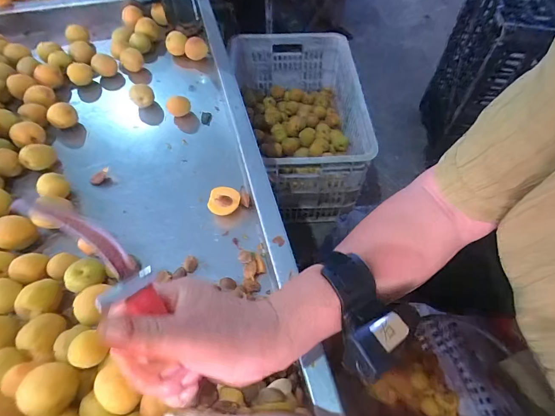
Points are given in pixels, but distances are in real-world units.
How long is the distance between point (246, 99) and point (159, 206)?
27.39 inches

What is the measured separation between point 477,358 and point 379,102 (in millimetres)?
961

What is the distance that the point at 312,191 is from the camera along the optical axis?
0.826 m

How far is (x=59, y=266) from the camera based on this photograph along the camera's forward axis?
422mm

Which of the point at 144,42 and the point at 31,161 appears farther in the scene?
the point at 144,42

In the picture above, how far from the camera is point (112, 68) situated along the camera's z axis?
67.9 cm

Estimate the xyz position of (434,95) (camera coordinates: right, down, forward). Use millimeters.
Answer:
(551, -395, 1110)

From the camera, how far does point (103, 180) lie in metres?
0.527

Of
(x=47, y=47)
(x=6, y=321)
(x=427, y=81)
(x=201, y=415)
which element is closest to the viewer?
(x=201, y=415)

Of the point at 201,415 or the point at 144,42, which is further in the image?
the point at 144,42

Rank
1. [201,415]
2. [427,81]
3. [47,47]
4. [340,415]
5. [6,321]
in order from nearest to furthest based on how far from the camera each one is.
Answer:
[201,415], [340,415], [6,321], [47,47], [427,81]

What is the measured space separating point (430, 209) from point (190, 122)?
0.458 metres

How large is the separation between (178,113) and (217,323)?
478 millimetres

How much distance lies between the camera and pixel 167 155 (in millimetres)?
558

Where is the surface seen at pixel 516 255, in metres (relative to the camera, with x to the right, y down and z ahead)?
(0.201, 0.040, 0.267)

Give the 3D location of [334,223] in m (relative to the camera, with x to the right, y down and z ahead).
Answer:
(0.167, 0.046, 0.945)

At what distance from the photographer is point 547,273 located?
0.236 m

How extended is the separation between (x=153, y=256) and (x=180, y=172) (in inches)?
5.88

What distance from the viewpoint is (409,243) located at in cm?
28.2

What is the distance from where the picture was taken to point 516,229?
26.0 centimetres

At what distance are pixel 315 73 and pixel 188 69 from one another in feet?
1.811

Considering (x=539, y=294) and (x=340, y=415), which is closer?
(x=539, y=294)

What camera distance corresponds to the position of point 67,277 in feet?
1.301
